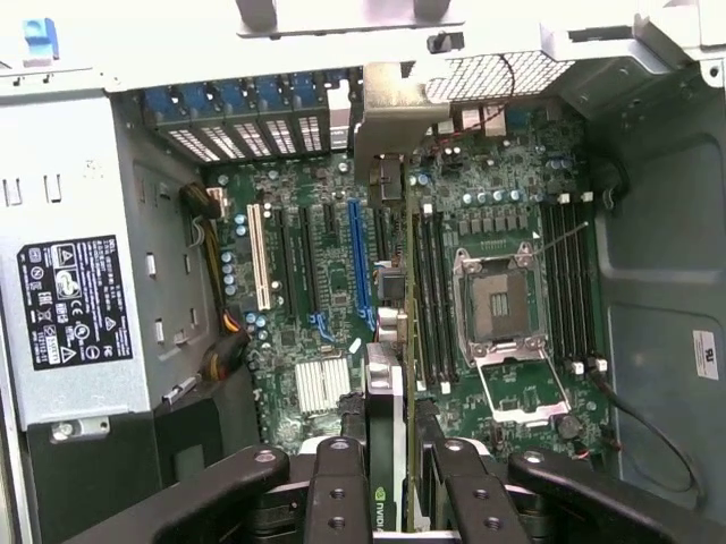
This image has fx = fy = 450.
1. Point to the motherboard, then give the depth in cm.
column 330, row 285, 37.6 centimeters
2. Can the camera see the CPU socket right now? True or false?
True
